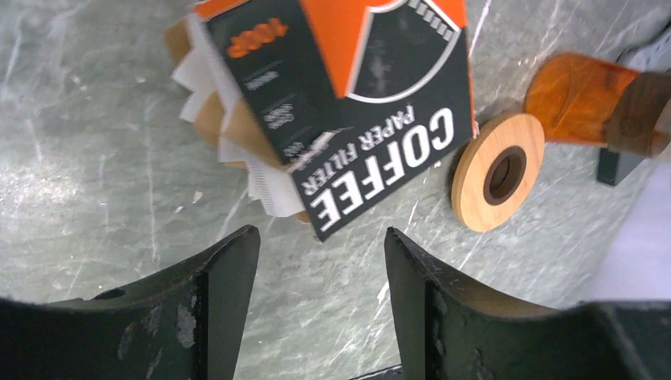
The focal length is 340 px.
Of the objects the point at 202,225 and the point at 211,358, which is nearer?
the point at 211,358

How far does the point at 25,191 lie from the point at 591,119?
40.7cm

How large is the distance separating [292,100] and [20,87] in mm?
120

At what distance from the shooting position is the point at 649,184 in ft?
2.168

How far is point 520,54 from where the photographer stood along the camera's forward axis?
1.016 feet

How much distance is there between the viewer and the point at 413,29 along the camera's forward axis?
17.3cm

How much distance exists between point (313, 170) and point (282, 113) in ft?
0.108

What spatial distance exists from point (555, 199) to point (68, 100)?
1.734ft

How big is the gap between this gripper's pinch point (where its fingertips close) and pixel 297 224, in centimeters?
11.0

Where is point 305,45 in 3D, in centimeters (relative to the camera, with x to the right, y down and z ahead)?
(-1.3, -6.5, 15.0)

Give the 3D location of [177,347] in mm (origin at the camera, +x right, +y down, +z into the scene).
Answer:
(-33, 33, 72)

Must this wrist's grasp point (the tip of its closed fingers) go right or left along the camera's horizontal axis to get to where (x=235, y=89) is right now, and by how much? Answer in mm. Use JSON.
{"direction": "left", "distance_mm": 36}

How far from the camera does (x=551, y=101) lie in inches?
12.66

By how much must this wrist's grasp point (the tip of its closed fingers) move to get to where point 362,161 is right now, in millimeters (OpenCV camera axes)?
(22, -35, 46)

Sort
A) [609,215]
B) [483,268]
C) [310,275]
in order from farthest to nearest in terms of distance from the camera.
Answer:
1. [609,215]
2. [483,268]
3. [310,275]

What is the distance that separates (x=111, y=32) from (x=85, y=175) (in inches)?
2.87

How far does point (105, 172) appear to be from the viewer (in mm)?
180

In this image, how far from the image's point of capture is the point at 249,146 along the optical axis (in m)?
0.165

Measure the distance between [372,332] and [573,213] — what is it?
373mm

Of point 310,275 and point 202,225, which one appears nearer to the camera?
point 202,225

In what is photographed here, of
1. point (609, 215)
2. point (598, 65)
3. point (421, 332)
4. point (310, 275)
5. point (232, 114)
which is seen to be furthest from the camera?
point (609, 215)

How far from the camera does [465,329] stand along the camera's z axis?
0.057m

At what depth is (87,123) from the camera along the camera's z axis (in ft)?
0.549

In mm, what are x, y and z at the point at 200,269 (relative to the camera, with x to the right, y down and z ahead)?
(-37, 21, 93)

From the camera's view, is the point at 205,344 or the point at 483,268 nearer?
the point at 205,344

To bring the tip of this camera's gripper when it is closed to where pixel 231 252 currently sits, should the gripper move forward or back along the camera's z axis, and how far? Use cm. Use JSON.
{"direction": "back", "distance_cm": 4.1}

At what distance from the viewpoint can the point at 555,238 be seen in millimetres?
516
